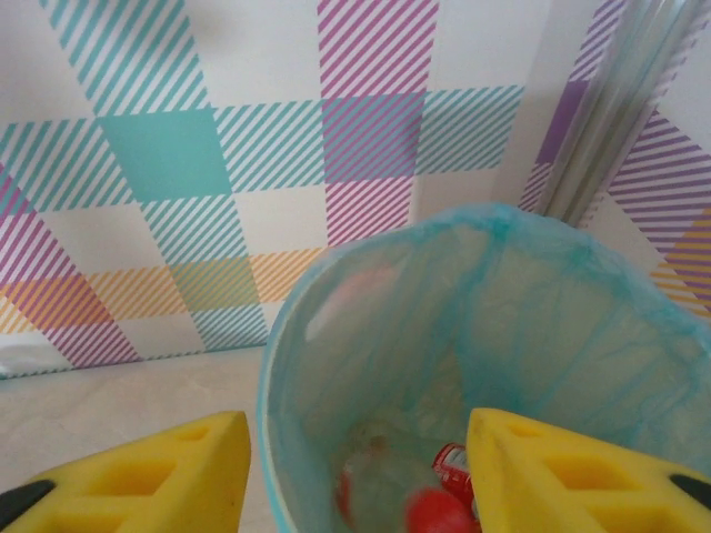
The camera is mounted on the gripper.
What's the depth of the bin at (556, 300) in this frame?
About 0.281m
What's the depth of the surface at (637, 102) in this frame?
About 0.364m
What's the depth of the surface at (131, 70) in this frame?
About 0.311m
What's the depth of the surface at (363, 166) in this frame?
About 0.410m
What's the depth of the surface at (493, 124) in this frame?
About 0.398m
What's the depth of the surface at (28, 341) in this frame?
About 0.527m
